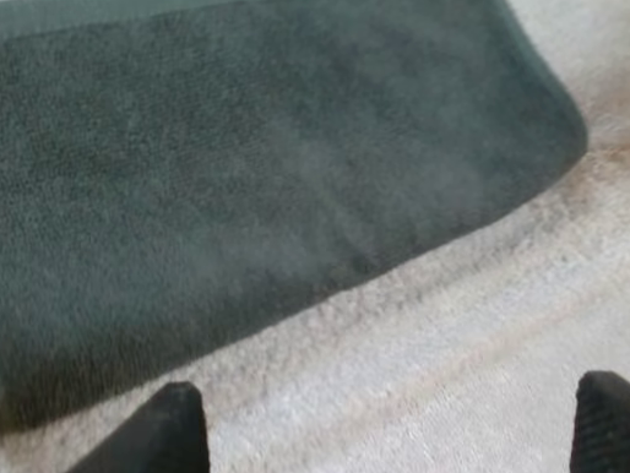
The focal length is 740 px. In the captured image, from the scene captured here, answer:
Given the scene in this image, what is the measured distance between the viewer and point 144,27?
292 millimetres

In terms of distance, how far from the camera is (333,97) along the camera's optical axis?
33.0 cm

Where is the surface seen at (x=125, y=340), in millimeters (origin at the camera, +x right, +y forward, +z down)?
(-67, 270, 37)

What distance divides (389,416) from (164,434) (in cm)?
23.9

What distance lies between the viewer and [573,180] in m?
0.398

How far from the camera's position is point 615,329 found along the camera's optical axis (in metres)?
0.397

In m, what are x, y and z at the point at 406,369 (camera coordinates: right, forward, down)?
(0.040, 0.325, 0.058)

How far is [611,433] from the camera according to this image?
0.289 ft

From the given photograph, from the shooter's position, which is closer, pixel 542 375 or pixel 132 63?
pixel 132 63

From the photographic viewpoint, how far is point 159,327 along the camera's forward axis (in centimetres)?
27.6

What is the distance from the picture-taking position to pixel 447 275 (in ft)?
1.134

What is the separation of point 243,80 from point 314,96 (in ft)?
0.109

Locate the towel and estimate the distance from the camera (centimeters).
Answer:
(237, 167), 30.2 centimeters

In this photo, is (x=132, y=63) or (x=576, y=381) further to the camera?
(x=576, y=381)

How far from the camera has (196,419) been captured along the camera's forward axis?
0.332ft

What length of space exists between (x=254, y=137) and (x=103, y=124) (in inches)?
2.34

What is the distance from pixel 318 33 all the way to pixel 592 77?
181mm
